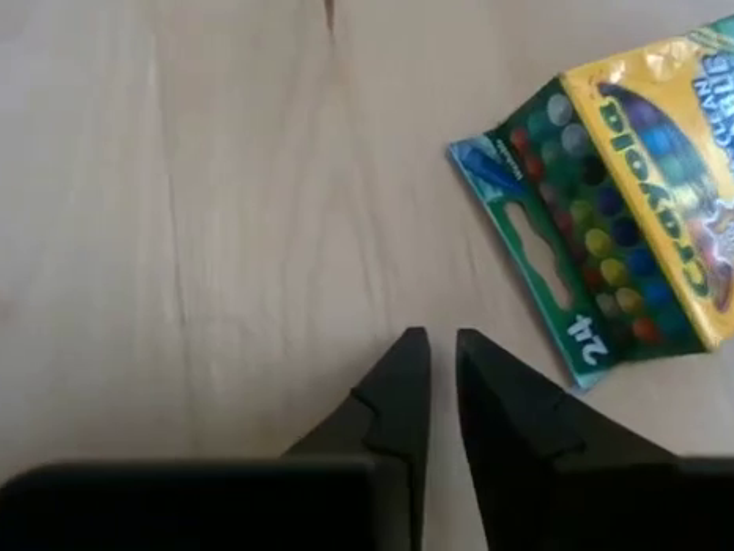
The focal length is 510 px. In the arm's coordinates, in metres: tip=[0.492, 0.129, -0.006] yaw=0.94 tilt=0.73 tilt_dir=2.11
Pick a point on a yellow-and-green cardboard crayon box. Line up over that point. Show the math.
Yellow-and-green cardboard crayon box: at (670, 172)
Spot straight below the gripper: (436, 355)
Gap right in the image ≈ 0.049 m
Gap up in the image ≈ 0.041 m
Image right, in the arm's axes = (cos(yaw), sin(yaw)) = (cos(0.94), sin(0.94)) = (0.590, 0.808)
Image up, in the arm's axes = (-sin(yaw), cos(yaw)) = (-0.808, 0.590)
Move = gap right × image right + gap up × image up = 0.049 × (0.590, 0.808) + 0.041 × (-0.808, 0.590) = (-0.004, 0.064) m
Target = tip + move = (0.492, 0.129) + (-0.004, 0.064) = (0.488, 0.193) m
Distance to move = √((-0.004)² + 0.064²) = 0.064 m
Lined up before the move (within 0.02 m)? 0.064 ≥ 0.02, so no
